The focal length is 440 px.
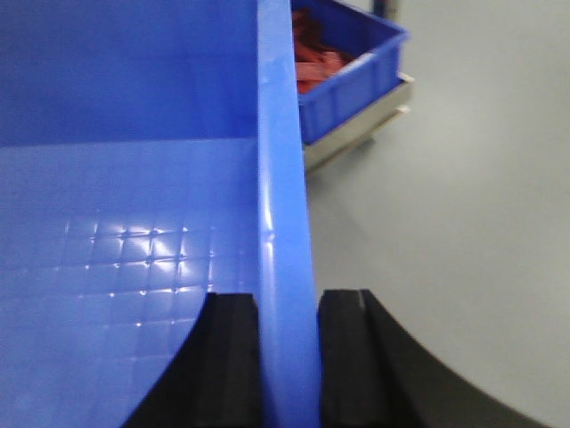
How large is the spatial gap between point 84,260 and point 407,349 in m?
0.274

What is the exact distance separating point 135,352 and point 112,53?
18.2 centimetres

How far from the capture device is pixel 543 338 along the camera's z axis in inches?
44.74

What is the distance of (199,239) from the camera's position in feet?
1.021

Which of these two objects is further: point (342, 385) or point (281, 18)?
point (281, 18)

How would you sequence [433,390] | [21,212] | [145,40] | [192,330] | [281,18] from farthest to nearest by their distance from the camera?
1. [21,212]
2. [145,40]
3. [281,18]
4. [192,330]
5. [433,390]

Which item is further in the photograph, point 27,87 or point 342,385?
point 27,87

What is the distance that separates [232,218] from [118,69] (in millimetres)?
123

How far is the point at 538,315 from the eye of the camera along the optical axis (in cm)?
109.6

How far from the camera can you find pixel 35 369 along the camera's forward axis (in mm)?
265

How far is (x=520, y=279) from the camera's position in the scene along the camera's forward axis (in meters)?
1.047

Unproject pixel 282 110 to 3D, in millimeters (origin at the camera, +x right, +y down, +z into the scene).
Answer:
(0, -26, 126)

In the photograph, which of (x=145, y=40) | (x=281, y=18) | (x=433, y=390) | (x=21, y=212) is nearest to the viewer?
(x=433, y=390)

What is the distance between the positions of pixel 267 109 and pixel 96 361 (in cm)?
21.7

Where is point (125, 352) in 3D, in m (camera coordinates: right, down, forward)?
(-0.096, 0.093, 0.271)

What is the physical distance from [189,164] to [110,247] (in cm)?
8.3

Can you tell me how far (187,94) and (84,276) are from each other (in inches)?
5.61

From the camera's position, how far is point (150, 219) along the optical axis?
320 mm

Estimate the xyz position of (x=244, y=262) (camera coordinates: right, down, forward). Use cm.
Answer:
(-2.9, 4.6, 32.1)

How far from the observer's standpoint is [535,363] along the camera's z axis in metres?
1.150

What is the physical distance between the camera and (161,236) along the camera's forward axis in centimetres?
31.3

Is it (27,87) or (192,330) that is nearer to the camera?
(192,330)

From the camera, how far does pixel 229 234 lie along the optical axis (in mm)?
311
